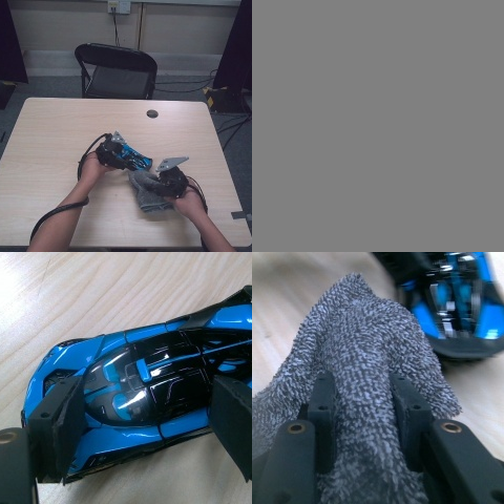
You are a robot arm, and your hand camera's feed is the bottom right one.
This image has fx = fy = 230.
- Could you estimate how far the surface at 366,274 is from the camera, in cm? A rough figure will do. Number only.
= 20
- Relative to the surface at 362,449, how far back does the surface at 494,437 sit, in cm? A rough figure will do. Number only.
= 7
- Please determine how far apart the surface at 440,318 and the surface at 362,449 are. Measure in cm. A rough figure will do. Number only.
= 10
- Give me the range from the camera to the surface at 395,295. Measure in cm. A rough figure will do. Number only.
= 19
